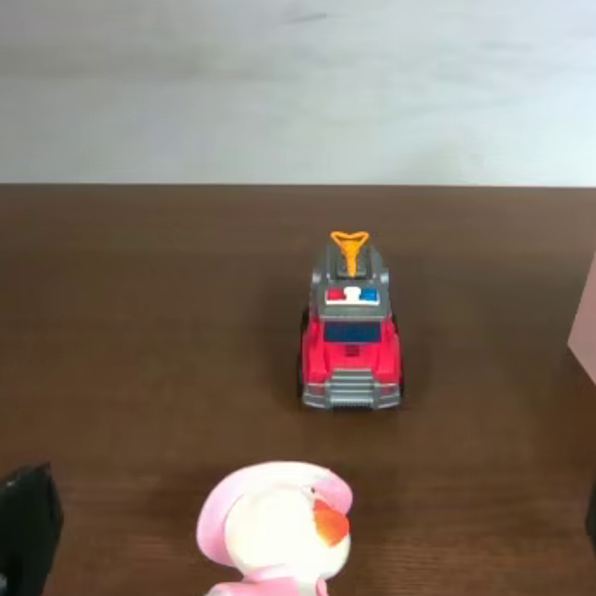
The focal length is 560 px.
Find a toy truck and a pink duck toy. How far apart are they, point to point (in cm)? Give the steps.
Toy truck: at (351, 361), depth ~ 32.4 cm
Pink duck toy: at (275, 524), depth ~ 22.9 cm
Gap in the image plane ~ 6.6 cm
Depth gap = 32.4 - 22.9 = 9.5 cm
Total distance = sqrt(gap in the image plane**2 + depth gap**2) = sqrt(6.6**2 + 9.5**2) = 11.6 cm
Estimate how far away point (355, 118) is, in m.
0.589
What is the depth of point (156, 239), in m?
0.525
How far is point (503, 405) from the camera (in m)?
0.346
